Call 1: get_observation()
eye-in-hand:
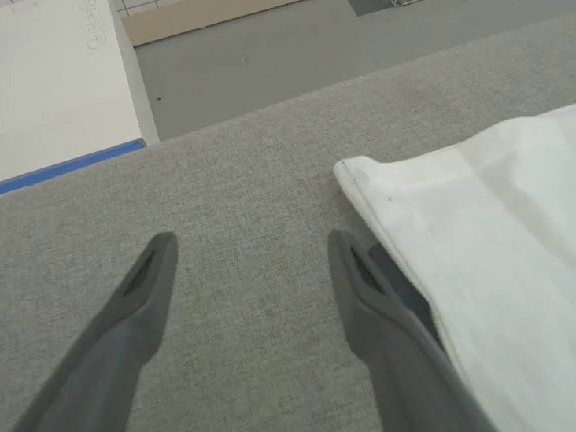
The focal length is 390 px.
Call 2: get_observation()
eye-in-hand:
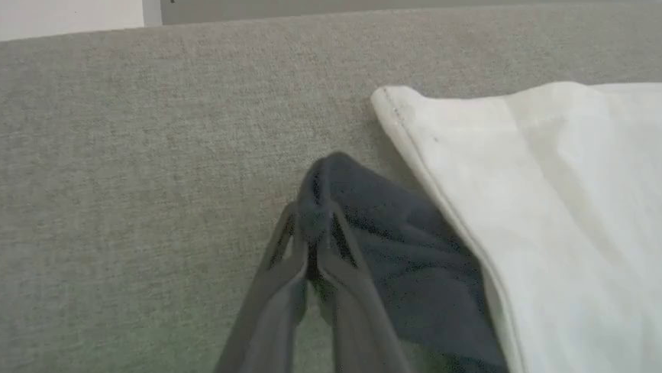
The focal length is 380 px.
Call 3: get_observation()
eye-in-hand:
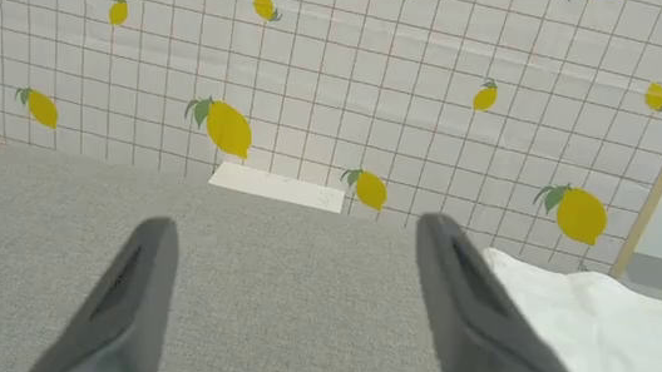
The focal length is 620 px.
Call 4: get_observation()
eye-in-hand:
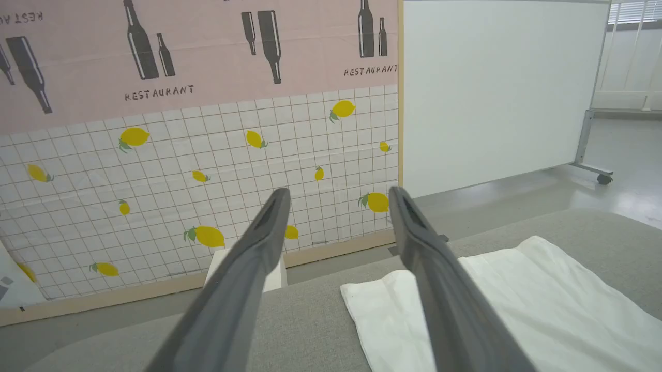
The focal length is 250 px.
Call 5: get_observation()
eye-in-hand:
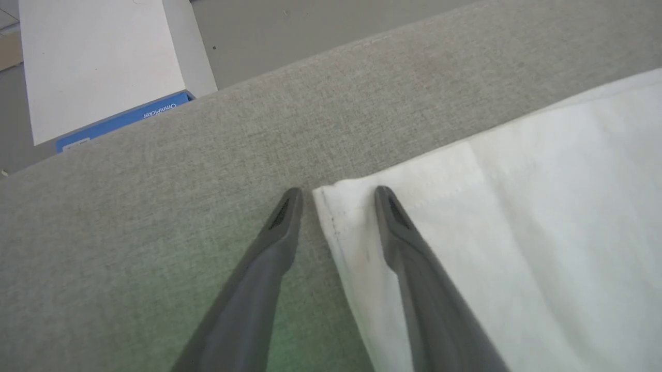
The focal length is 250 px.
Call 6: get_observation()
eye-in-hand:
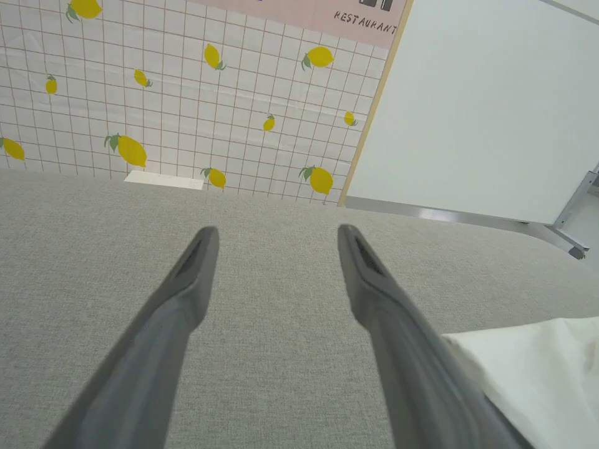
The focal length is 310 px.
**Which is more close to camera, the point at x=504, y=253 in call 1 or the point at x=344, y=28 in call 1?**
The point at x=504, y=253 in call 1 is the nearer one.

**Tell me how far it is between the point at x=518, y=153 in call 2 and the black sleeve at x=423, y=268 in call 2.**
Around 0.064 metres.

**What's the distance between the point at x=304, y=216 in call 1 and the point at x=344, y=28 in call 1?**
It comes to 0.640 metres.

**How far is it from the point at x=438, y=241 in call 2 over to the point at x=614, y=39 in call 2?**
Somewhere around 0.163 metres.

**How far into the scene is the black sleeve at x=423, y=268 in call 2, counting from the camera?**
Depth: 0.128 metres.

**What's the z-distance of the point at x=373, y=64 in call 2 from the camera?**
I'd estimate 0.157 metres.

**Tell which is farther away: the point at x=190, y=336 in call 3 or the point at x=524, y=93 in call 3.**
Farther: the point at x=524, y=93 in call 3

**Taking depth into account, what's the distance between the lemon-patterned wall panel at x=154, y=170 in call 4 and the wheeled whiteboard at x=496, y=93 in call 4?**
About 1.336 metres, straight-line.

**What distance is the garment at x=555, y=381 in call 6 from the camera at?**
Close to 0.296 metres.

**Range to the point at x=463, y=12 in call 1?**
0.741 metres.

